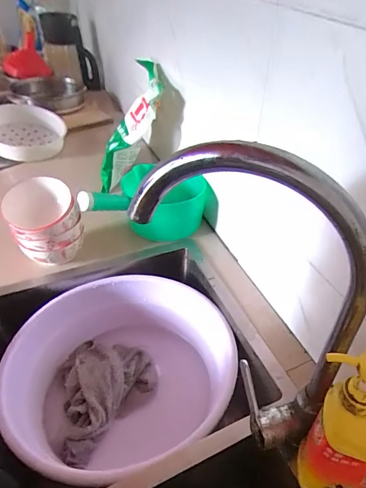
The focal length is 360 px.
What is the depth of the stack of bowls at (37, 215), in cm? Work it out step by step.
Endpoints: (42, 176), (42, 263)
Actual span ~ 16.2 cm
Span in pixels = 263 - 176 = 87 px
Depth = focal length * actual span / span in pixels = 360 * 16.2 / 87 = 67.0 cm
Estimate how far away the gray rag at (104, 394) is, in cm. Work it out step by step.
Endpoints: (149, 355), (60, 456)
Actual span ~ 24.5 cm
Span in pixels = sqrt((149 - 60)**2 + (456 - 355)**2) = 135 px
Depth = focal length * actual span / span in pixels = 360 * 24.5 / 135 = 65.3 cm
